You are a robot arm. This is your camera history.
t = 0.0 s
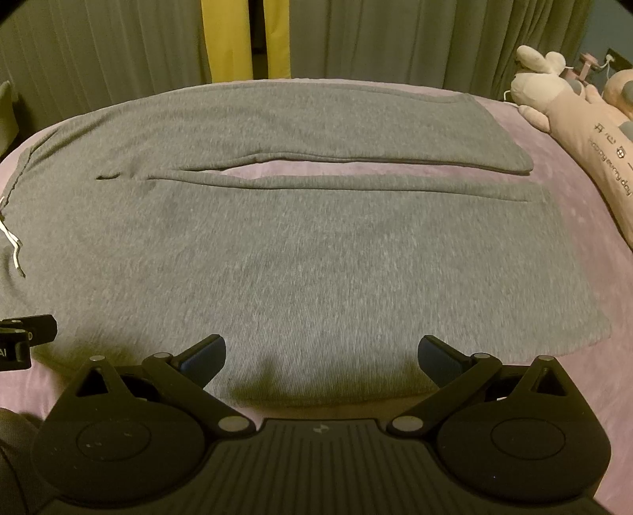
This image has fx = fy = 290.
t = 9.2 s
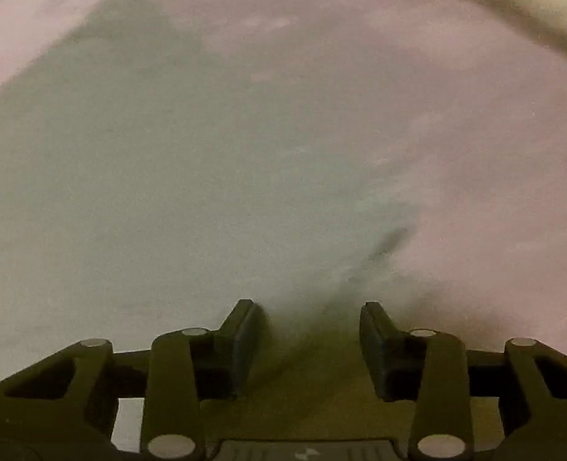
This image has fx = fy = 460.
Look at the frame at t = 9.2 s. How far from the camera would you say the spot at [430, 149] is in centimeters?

22.9

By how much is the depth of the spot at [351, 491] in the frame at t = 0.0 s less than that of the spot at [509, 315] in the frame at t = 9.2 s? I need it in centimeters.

13.5

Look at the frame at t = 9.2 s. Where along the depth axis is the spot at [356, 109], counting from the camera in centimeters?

24.7

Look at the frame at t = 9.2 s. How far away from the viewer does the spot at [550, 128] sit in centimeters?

24.2

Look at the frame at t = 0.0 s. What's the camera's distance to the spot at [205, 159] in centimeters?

30.8

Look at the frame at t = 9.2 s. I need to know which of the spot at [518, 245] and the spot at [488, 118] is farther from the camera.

spot at [488, 118]

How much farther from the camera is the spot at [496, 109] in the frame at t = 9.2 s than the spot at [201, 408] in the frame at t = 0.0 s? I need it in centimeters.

18.7

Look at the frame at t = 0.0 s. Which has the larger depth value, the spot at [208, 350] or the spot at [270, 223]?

spot at [270, 223]

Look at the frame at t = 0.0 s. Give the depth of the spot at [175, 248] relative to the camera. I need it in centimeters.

25.0

